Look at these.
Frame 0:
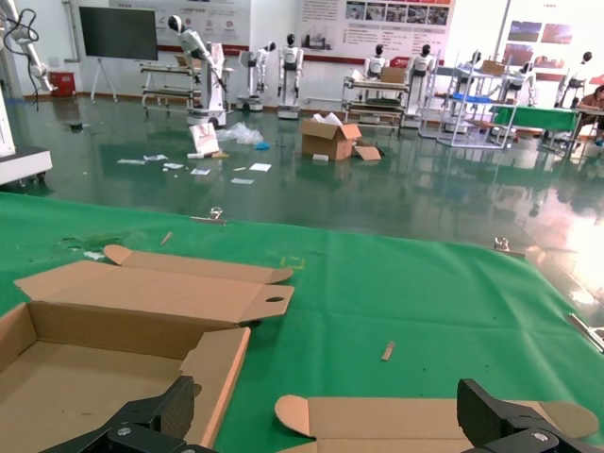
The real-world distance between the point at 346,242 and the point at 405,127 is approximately 5354mm.
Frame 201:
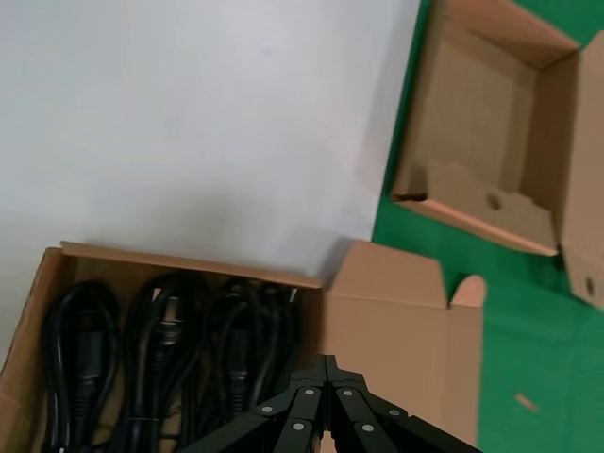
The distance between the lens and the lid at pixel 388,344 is 333mm.
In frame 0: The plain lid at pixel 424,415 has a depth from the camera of 361mm.
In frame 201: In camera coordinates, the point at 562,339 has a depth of 444mm.
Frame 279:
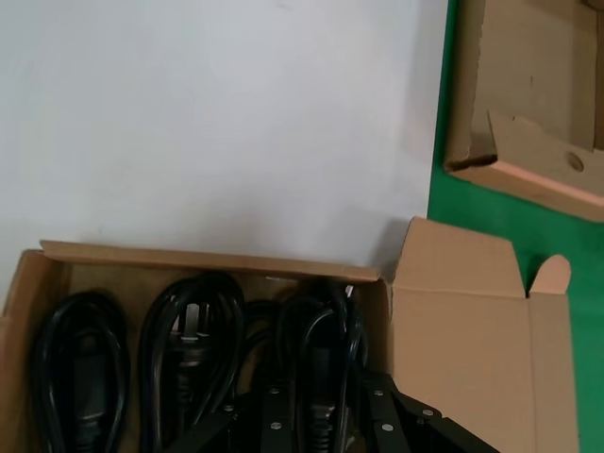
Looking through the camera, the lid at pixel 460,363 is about 261mm away.
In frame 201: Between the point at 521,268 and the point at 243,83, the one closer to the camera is the point at 243,83.
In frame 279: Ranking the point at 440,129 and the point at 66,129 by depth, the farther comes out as the point at 440,129.
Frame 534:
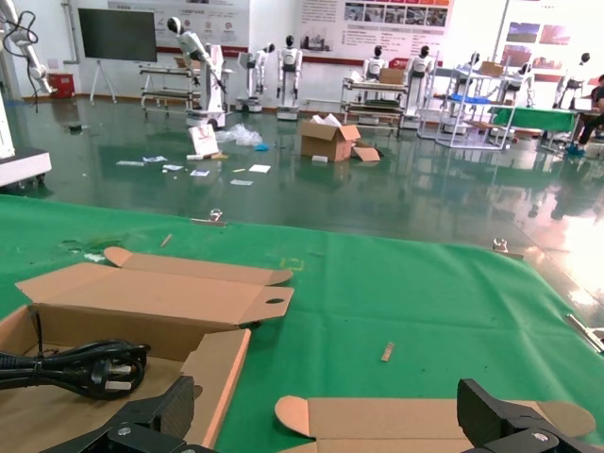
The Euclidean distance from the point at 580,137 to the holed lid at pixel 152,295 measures 5923mm.
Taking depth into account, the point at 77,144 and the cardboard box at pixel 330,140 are 2736mm apart.
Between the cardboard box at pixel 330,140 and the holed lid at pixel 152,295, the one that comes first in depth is the holed lid.
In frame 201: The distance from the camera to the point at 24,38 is 274mm.
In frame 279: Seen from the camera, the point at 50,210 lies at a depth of 219mm.
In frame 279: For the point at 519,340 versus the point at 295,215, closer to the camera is the point at 295,215.
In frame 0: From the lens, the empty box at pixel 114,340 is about 410mm away.
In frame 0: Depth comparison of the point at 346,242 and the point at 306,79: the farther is the point at 306,79.
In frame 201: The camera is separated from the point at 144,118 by 298mm.
